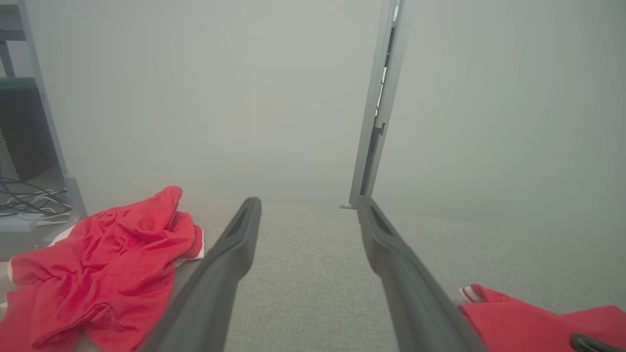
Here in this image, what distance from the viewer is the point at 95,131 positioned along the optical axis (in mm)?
725

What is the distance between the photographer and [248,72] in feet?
2.086

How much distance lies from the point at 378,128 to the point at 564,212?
67.1cm

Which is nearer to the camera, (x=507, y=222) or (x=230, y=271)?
(x=230, y=271)

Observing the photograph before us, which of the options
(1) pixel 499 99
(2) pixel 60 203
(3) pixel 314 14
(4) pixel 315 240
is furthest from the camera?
(2) pixel 60 203

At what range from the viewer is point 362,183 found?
0.767 metres

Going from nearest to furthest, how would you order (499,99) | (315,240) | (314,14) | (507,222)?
(315,240), (314,14), (499,99), (507,222)

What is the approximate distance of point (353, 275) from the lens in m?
0.296

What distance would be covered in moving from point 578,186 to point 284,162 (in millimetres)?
905

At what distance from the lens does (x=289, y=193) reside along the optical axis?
0.777 meters

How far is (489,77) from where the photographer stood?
609 mm

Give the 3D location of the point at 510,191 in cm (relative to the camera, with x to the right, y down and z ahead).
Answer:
(61.5, 1.2, 72.6)

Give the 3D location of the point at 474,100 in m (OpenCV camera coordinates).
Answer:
(0.437, -0.234, 0.634)

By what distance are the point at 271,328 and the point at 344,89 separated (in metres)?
0.587

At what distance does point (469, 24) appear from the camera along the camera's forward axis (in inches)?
22.32

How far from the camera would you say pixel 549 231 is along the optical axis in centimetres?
47.5

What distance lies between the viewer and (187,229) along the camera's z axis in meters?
0.318

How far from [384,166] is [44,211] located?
57.62 inches

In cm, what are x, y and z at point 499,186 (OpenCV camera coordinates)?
(57.6, -0.6, 72.3)

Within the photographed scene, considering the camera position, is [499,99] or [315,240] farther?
[499,99]

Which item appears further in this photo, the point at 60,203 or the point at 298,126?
the point at 60,203

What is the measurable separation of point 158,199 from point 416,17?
67.9 centimetres

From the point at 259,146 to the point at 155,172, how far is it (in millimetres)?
360
